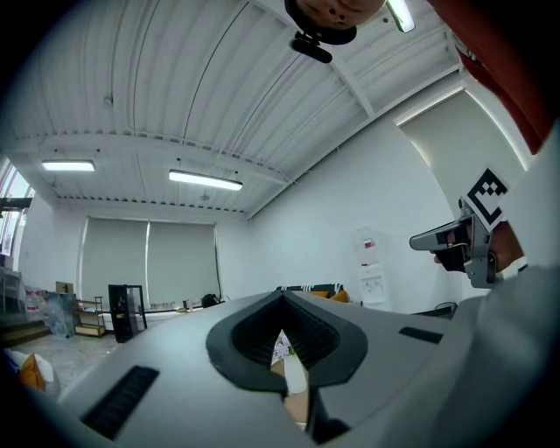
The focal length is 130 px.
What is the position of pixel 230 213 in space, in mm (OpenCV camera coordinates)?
(-1415, -352, 3795)

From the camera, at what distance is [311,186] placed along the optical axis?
242.7cm

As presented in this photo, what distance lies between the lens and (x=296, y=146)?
2070 millimetres

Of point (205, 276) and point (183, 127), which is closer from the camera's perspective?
point (183, 127)

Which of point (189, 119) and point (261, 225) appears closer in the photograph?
point (189, 119)

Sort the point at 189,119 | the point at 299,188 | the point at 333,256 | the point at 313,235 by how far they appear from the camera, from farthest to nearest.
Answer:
the point at 299,188, the point at 313,235, the point at 333,256, the point at 189,119

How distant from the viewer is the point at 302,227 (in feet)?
8.331

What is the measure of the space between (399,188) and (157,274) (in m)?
4.703

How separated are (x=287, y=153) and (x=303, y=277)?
91.65 inches

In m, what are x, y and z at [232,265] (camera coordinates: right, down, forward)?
(-1.238, 1.096, 3.387)

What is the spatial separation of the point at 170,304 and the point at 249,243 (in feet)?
8.602

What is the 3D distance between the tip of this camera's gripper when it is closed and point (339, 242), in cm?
207.8

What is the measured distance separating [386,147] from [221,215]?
154.29 inches

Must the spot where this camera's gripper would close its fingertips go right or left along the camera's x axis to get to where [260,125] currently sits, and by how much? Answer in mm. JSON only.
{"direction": "left", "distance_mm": 261}

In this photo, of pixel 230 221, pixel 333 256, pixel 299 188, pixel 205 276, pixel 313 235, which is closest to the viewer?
pixel 333 256

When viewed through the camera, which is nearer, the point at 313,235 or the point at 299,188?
the point at 313,235

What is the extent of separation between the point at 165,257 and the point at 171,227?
750 mm

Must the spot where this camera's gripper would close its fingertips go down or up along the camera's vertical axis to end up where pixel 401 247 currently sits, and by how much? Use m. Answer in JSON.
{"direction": "down", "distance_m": 0.221}

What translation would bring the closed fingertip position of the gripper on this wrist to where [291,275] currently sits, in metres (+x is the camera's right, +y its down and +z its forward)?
(0.272, 0.999, 2.557)

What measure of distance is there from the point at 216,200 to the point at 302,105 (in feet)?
9.281

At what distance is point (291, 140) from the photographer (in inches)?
76.15

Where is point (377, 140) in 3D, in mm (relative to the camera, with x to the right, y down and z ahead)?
(1454, -1243, 1485)

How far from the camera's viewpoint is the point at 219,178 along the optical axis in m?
1.962

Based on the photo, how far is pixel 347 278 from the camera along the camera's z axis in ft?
5.851

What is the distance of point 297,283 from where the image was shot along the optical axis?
2520mm

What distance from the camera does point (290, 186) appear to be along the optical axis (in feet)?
9.318

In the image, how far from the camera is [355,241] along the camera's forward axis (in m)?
1.510
